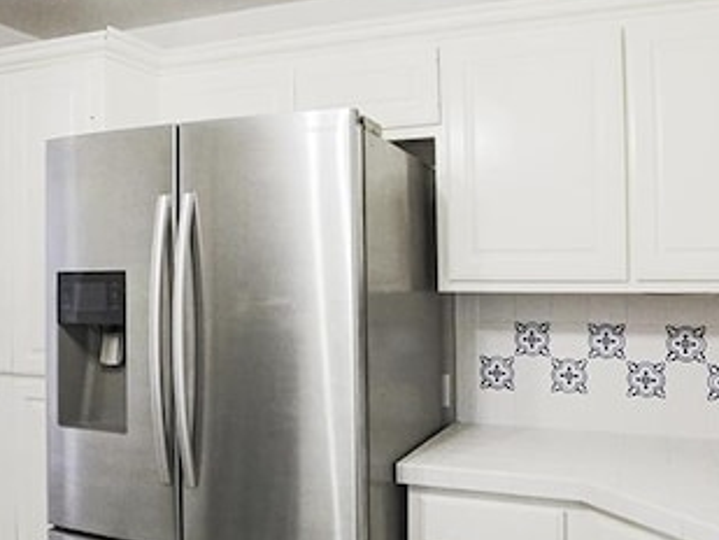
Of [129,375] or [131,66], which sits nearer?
[129,375]

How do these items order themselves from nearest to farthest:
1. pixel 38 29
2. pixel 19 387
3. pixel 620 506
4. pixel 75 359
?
pixel 620 506 → pixel 75 359 → pixel 19 387 → pixel 38 29

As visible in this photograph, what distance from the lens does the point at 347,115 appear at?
1.73 metres

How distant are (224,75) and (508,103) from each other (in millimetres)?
881

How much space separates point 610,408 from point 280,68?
1.41 metres

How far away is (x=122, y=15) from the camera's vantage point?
2.89 metres

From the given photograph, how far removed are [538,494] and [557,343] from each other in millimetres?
730

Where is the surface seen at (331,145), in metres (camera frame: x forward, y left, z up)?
(1.73, 0.06, 0.27)

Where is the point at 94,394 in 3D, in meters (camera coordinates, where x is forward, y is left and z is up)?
(1.98, 0.69, -0.32)

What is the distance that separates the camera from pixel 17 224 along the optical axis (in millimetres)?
2374

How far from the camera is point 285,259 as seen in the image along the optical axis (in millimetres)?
1754

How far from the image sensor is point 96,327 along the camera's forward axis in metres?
2.00

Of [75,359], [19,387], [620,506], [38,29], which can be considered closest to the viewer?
[620,506]

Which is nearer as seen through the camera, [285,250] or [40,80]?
[285,250]

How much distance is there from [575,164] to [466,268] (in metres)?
0.39

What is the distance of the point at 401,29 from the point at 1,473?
5.94 feet

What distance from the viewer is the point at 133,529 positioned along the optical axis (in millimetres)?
1842

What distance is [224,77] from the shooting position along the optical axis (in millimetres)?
2455

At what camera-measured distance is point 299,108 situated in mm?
2355

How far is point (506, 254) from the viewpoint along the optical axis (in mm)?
2156

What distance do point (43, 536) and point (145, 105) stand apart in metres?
1.38

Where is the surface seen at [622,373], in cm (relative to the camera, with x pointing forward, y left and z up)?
(236, -76, -31)

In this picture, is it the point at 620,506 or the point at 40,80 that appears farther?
the point at 40,80
